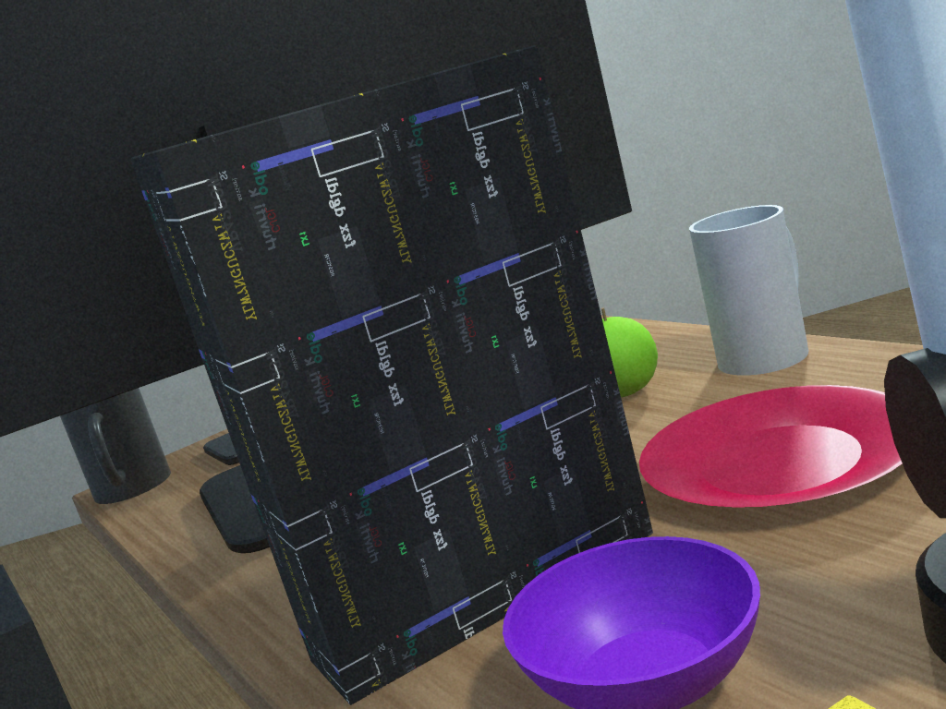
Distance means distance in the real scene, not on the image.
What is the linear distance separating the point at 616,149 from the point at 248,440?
48.7 cm

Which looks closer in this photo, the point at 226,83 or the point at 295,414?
the point at 295,414

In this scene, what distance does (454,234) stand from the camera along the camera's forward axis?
47.7cm

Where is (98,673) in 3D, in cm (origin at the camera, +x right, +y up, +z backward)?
(-83.1, -70.8, -221.0)

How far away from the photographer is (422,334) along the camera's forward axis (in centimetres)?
47.5

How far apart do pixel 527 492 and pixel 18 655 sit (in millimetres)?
1408

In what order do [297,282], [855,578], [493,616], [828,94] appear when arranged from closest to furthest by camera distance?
[297,282] < [855,578] < [493,616] < [828,94]

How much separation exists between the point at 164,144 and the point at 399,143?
299 millimetres

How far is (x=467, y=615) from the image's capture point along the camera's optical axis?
1.660 ft

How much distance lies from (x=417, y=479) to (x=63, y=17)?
40.9 centimetres

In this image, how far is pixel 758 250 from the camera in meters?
0.719

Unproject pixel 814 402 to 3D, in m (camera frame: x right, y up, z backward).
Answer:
(0.221, -0.031, -0.644)

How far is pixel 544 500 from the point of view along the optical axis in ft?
1.709

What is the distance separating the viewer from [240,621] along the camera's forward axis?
0.592 meters

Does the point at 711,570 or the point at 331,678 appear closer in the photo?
the point at 711,570

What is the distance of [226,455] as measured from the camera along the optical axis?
2.873 ft

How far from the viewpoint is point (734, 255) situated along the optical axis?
722 millimetres

